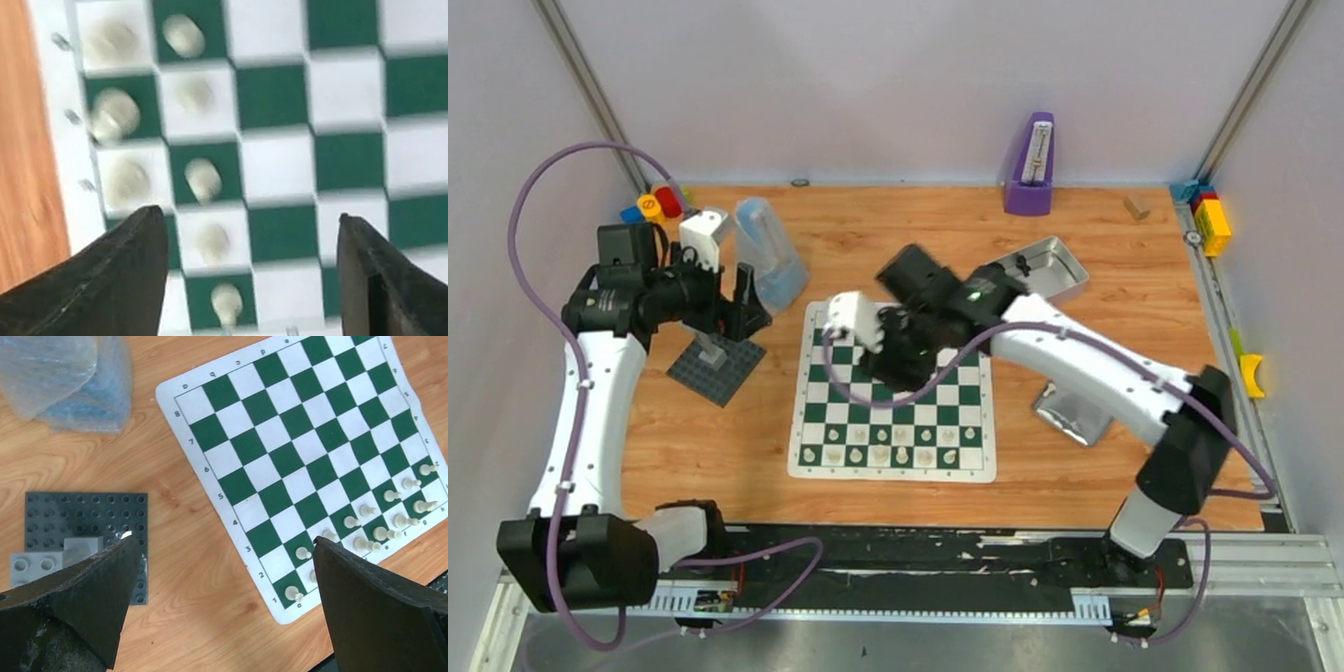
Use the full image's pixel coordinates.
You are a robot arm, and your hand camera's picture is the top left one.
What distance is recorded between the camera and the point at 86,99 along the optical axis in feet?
1.047

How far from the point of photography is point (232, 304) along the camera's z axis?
0.348 m

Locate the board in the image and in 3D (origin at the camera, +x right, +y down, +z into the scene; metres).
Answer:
(423, 19), at (0.098, -0.073, 0.301)

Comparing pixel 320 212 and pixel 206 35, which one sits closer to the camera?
pixel 206 35

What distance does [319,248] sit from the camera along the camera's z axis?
339 millimetres

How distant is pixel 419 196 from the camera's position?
1.079 feet

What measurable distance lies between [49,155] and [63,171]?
11 millimetres

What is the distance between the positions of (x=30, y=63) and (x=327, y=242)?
17.7 cm

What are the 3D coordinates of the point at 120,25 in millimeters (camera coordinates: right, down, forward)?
(-49, -69, 308)

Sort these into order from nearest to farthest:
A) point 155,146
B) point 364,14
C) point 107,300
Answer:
point 107,300 → point 364,14 → point 155,146

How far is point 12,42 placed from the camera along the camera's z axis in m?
0.313

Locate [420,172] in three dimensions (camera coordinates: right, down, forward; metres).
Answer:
(0.103, 0.003, 0.325)

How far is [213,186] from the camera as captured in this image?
0.328m

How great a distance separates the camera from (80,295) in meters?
0.097

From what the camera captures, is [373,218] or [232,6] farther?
[373,218]

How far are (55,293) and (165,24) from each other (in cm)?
22.6

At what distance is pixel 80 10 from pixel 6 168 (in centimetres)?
9.0

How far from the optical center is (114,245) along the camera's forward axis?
0.124m
